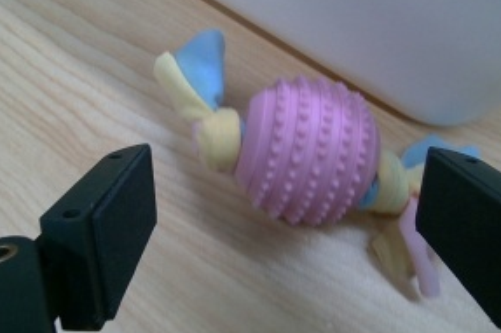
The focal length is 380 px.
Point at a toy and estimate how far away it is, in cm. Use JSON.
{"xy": [302, 154], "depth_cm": 12.3}
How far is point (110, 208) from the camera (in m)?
0.07
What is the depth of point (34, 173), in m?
0.17
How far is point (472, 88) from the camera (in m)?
0.15
